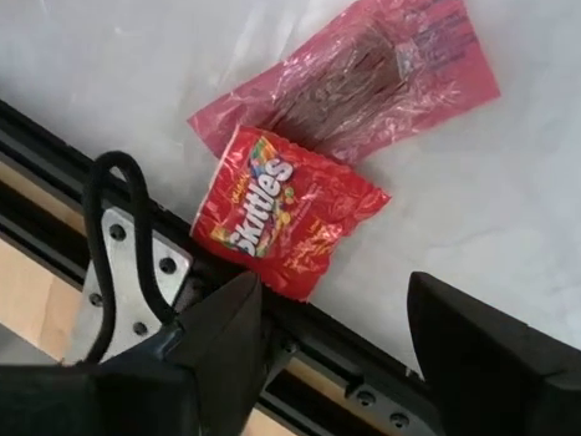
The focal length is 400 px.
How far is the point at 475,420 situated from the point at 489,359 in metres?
0.013

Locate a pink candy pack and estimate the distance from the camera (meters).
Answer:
(382, 75), 0.148 meters

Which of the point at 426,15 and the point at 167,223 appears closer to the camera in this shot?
the point at 426,15

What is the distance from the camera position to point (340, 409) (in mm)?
225

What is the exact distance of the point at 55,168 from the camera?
7.92 inches

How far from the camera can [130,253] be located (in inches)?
7.97

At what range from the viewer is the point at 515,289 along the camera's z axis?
0.176 metres

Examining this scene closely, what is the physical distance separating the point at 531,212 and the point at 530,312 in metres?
0.049

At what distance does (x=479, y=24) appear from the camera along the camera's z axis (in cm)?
13.8

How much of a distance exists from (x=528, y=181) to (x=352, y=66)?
0.080 meters

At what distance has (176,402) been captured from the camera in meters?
0.051

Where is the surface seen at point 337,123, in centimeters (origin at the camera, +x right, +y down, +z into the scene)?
(1.9, -3.7, 16.0)

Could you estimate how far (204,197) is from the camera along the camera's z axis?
201 mm

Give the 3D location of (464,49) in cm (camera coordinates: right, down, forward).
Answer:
(6.0, -5.8, 14.0)

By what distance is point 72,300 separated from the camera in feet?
0.902

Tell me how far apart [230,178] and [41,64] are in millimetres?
115

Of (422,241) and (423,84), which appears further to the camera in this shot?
(422,241)

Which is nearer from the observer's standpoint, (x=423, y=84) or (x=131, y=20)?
(x=423, y=84)
